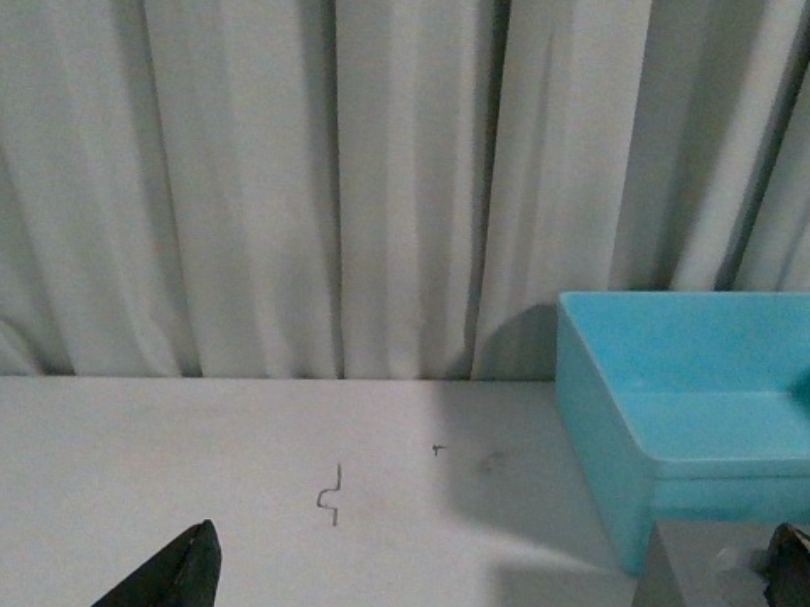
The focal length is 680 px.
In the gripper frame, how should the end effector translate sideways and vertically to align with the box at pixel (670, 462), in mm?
133 millimetres right; 153 millimetres down

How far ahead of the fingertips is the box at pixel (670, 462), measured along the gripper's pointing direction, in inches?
8.9 inches

